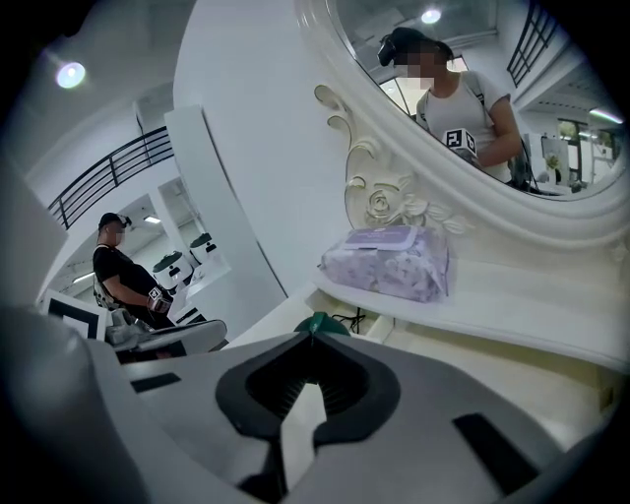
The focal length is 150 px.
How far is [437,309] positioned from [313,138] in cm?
38.2

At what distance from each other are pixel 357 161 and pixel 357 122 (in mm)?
62

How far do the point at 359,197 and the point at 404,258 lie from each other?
6.14 inches

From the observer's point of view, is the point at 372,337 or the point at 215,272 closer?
the point at 372,337

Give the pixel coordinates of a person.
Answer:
(122, 276)

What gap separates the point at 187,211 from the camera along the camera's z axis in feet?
9.927

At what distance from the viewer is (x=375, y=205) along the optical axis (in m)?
0.221

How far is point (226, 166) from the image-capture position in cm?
72.7

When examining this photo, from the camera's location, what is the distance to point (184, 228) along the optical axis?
10.163ft

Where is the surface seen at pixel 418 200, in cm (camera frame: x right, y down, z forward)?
(15.3, -8.5, 18.4)

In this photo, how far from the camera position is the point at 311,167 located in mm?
332

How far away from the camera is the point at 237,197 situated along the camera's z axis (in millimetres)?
841

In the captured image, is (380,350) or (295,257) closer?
(380,350)

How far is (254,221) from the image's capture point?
0.846 meters

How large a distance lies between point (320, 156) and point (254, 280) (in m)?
0.929

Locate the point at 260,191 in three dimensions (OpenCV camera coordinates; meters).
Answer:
(-0.238, -0.292, 0.593)

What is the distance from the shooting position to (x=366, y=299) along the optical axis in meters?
0.193

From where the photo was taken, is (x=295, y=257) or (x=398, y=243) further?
(x=295, y=257)
